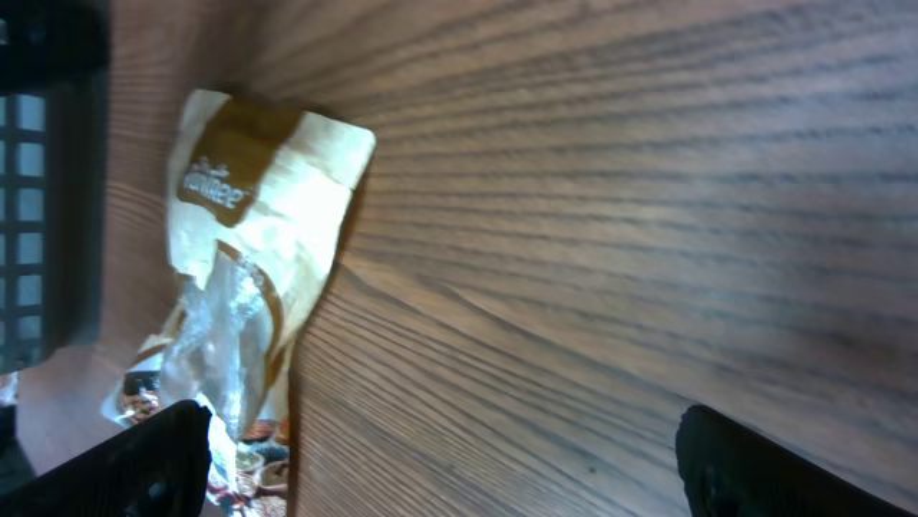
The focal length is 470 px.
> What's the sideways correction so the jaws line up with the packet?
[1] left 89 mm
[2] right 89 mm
[1] left 89 mm
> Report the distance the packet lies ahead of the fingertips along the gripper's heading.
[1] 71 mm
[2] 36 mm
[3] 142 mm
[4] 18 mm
[3] 142 mm
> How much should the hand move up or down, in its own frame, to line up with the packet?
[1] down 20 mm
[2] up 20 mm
[2] up 20 mm
